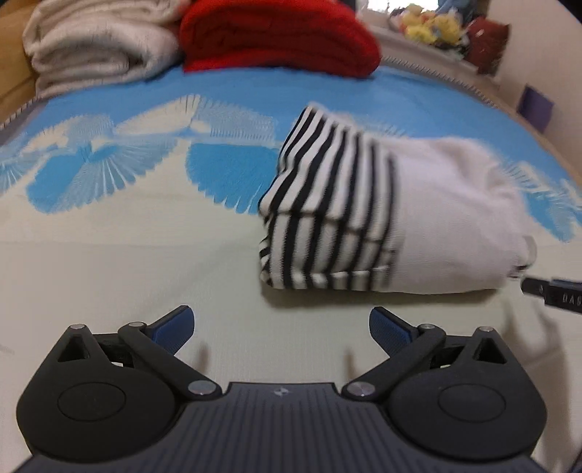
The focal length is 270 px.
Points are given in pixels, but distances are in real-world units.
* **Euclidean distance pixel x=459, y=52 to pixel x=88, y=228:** 180cm.
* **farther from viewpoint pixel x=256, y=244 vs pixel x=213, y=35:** Pixel x=213, y=35.
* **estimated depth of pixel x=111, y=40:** 47cm.
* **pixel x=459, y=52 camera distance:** 100cm.
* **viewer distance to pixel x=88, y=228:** 26cm.
